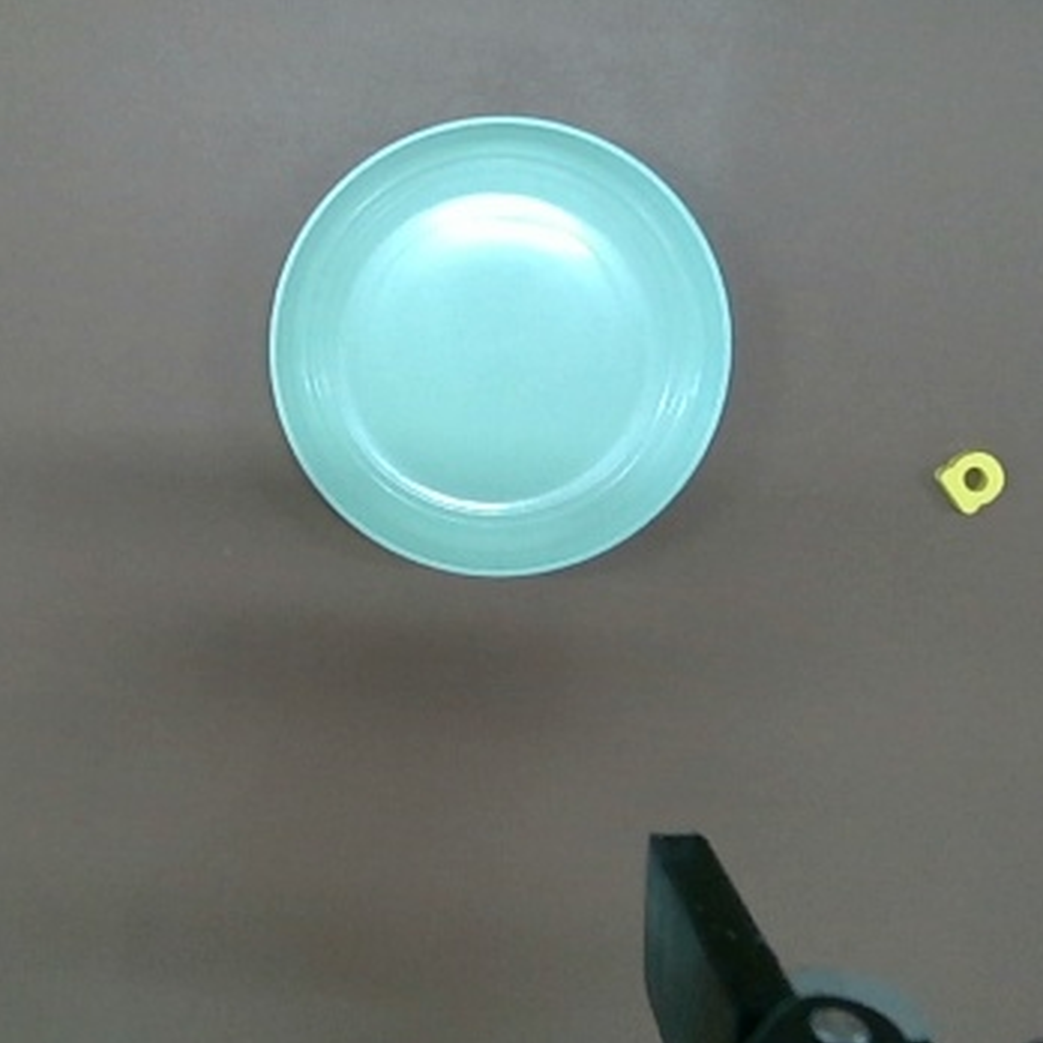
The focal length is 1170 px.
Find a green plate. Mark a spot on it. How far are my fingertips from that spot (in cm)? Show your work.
Where the fingertips would meet: pixel (308, 859), depth ≈ 16.4 cm
Green plate: pixel (502, 316), depth ≈ 51.4 cm
Forward = object depth - fingertip depth = 51.4 - 16.4 = 35.0 cm
Right of the fingertips ≈ 6.4 cm
Down from the fingertips ≈ -10.8 cm
Total distance = √(forward² + right² + down²) = √(35.0² + 6.4² + (-10.8)²) = 37.2 cm
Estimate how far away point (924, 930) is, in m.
0.55
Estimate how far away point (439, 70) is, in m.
0.51
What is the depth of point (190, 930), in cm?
56.7
